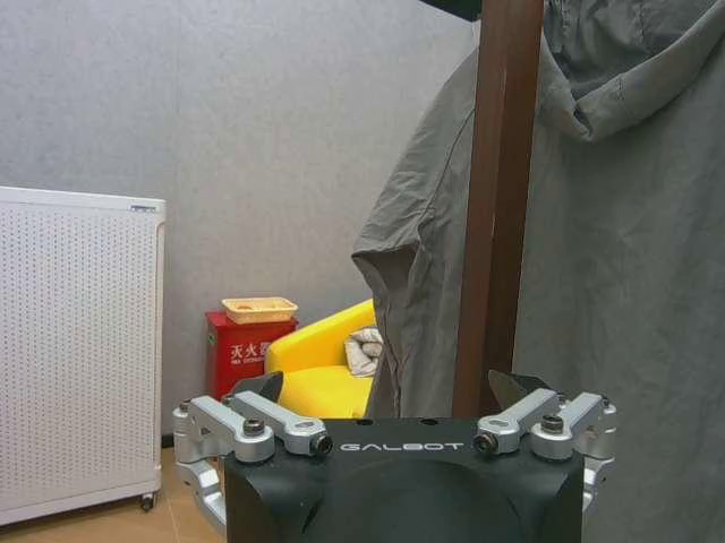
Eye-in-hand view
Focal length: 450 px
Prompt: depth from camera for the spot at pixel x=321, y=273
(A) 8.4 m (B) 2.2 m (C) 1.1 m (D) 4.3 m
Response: B

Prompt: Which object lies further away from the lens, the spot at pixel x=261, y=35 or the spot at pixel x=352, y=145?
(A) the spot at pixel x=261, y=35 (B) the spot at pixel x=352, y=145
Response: B

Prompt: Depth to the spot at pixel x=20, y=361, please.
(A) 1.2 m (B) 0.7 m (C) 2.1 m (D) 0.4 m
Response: A

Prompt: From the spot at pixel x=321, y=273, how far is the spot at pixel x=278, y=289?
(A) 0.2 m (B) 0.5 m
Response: A

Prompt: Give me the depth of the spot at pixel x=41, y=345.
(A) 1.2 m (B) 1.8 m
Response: A

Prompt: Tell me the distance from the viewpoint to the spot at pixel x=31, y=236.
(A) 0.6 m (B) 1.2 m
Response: B

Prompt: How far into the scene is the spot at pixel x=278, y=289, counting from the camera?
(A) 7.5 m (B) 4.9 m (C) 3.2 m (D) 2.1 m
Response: D

